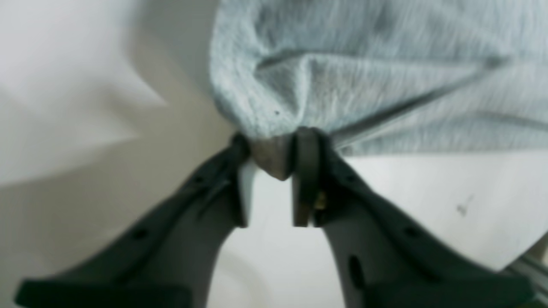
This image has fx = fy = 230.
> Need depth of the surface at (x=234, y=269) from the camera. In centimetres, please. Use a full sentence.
In this image, the depth of the surface at (x=234, y=269) is roughly 15.1 cm.
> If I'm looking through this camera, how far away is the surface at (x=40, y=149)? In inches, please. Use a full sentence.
Measured from the camera, the surface at (x=40, y=149) is 4.0 in away.
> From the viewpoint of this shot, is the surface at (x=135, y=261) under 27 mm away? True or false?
False
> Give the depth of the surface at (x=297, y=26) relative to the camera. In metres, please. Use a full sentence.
The surface at (x=297, y=26) is at a depth of 0.111 m.
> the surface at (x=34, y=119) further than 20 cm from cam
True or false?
False
